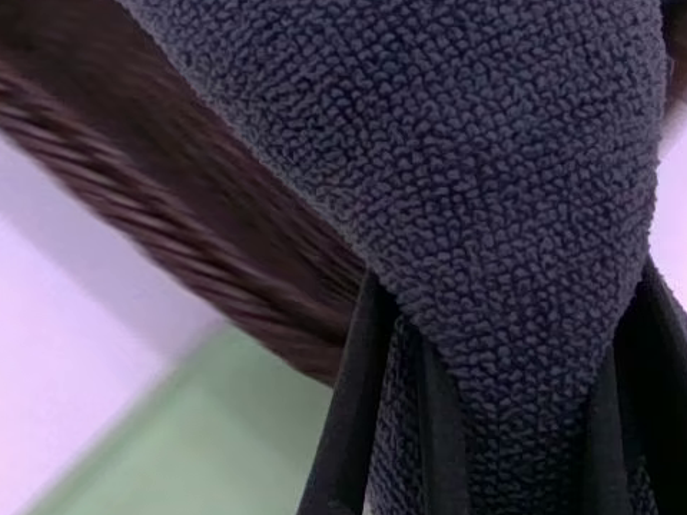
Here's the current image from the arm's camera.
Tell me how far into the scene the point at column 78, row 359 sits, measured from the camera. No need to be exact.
Estimated at 34 centimetres.
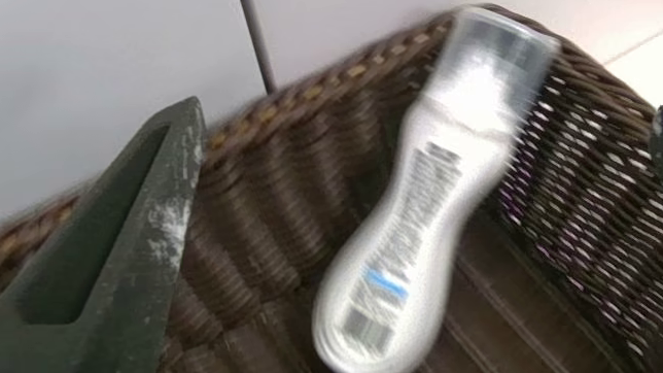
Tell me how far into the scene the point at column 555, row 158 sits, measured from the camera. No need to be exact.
Estimated at 28 centimetres.
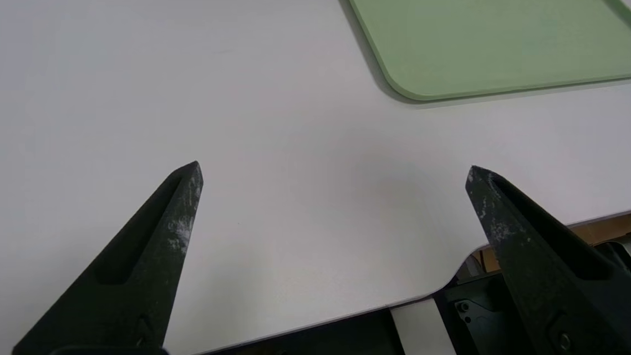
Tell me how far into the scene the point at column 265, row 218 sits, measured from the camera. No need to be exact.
Estimated at 27 centimetres.
